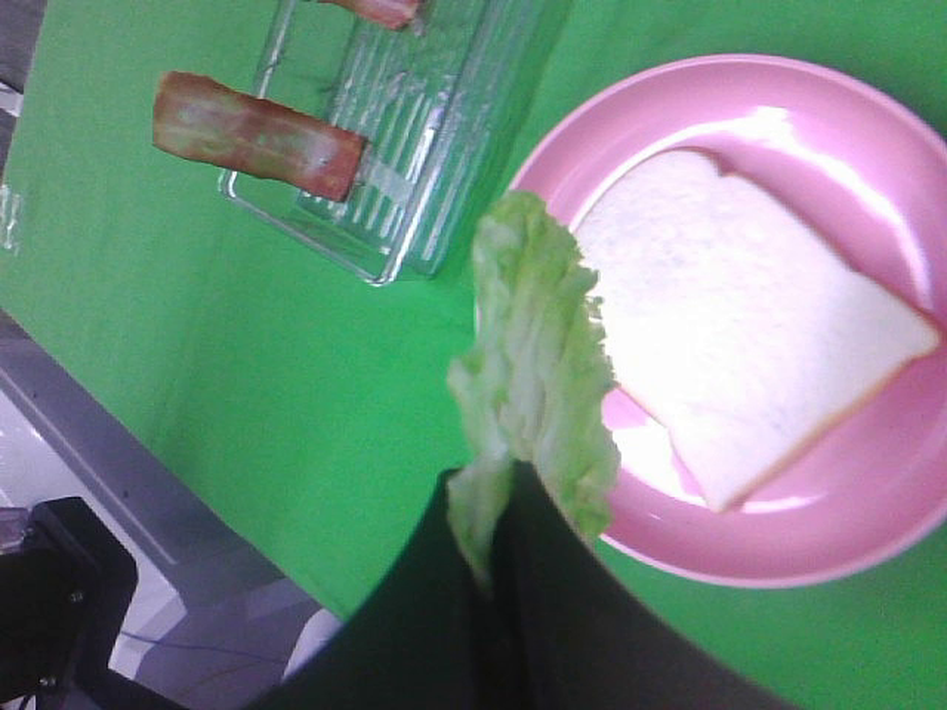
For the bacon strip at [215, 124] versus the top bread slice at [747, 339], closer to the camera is the top bread slice.
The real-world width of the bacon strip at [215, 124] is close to forty-two millimetres.
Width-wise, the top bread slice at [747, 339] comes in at one hundred thirty-four millimetres.
